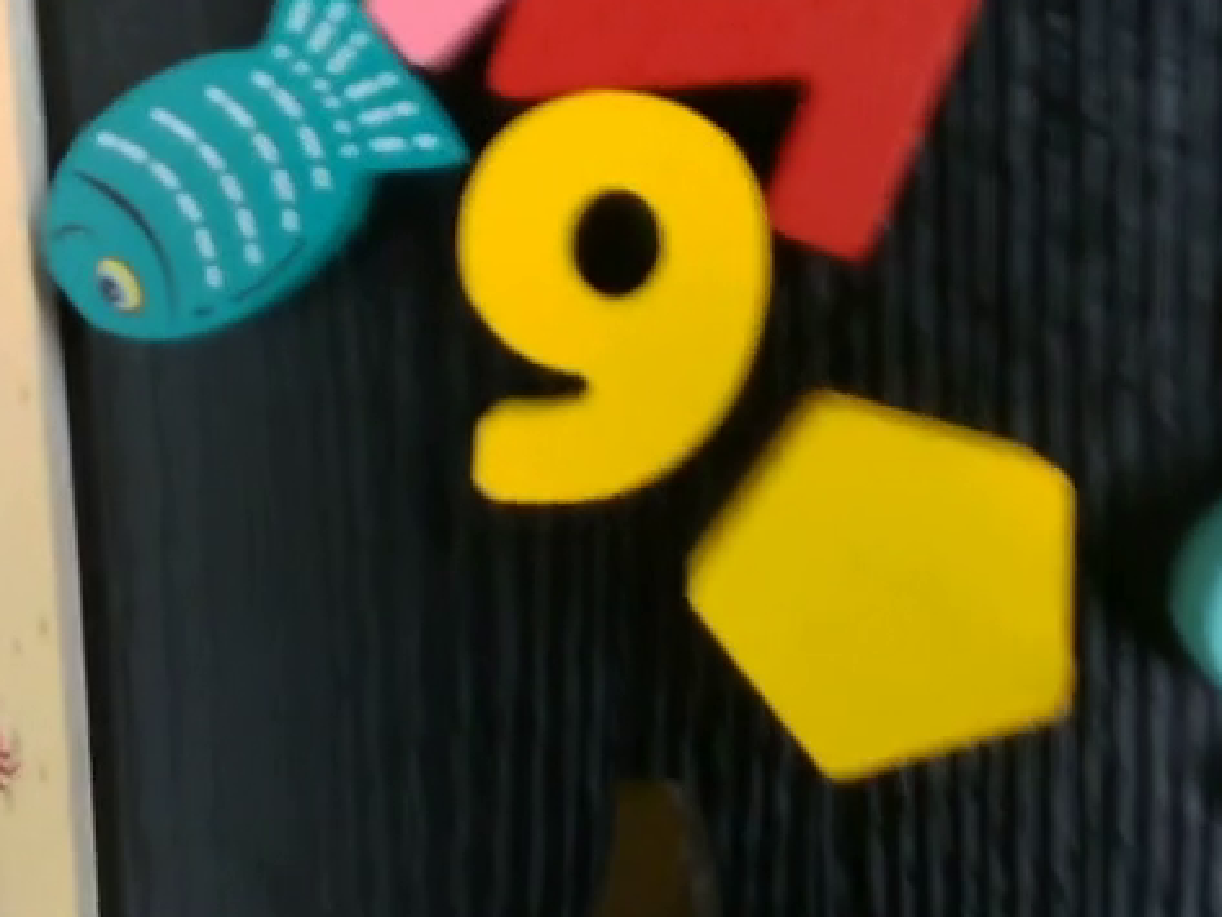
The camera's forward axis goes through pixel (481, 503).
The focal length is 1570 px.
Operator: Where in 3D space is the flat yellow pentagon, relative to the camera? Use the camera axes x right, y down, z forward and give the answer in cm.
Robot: (3.7, 0.7, 14.3)
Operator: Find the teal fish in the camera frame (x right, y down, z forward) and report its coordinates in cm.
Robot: (-2.3, -2.9, 14.5)
